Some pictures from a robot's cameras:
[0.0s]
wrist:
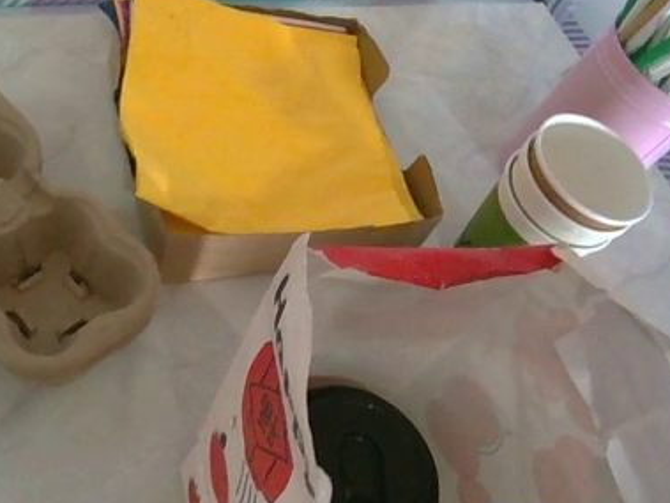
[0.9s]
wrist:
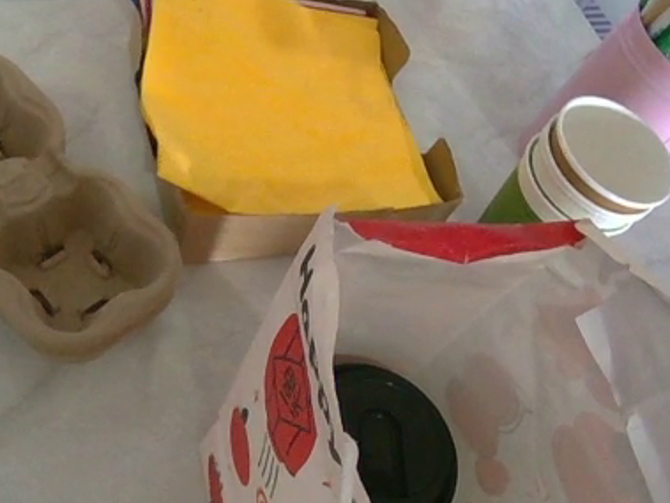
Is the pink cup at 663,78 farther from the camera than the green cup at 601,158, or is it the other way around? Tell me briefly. I think the pink cup.
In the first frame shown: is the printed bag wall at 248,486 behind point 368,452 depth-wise no
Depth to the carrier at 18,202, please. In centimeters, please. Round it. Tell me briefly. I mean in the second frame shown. That's 39 cm.
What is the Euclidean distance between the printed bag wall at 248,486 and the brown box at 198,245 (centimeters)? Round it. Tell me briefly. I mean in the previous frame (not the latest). Estimated: 21 cm.
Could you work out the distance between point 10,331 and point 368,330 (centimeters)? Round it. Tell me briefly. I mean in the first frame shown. About 20 cm apart.
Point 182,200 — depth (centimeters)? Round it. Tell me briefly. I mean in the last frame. The camera is 43 cm from point 182,200.
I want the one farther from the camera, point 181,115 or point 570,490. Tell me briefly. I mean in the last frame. Point 181,115, I'd say.
